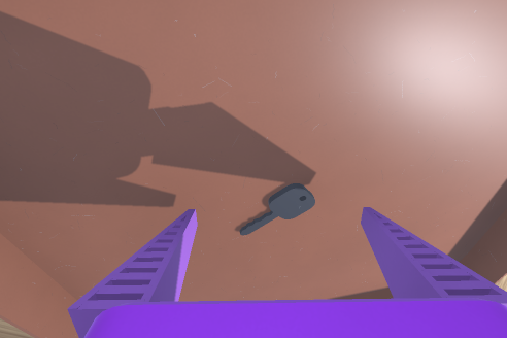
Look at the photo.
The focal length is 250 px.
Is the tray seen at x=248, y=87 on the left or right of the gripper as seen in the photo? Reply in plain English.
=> To center on the tray, the arm must translate left.
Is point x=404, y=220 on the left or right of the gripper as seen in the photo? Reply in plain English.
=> To center on point x=404, y=220, the arm must translate right.
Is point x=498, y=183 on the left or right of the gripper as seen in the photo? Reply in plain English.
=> To center on point x=498, y=183, the arm must translate right.
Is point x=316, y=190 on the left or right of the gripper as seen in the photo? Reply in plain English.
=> To center on point x=316, y=190, the arm must translate right.
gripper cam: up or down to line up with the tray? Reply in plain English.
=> The gripper, to aim squarely at the tray, must move in the image up.
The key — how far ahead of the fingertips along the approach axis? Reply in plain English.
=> Only counting the approach direction, the key is forward of the fingertip plane by 0.6 inches.
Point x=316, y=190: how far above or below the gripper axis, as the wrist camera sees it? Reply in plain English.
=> In the gripper's own frame, point x=316, y=190's up/down displacement from the approach line is 0.1 inches up.
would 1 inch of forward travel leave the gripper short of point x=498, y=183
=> yes
